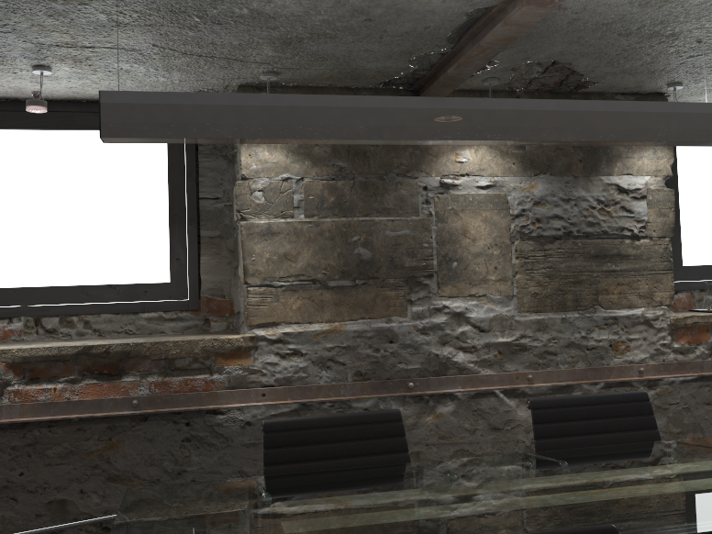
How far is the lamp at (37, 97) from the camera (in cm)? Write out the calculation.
Opposite edges: (41, 63), (35, 113)
Physical span ~ 19.6 cm
Span in the image = sqrt((41 - 35)**2 + (113 - 63)**2) = 50 px
Focal length ~ 810 px
Distance = focal length * physical span / span in the image = 810 * 19.6 / 50 = 317.5 cm
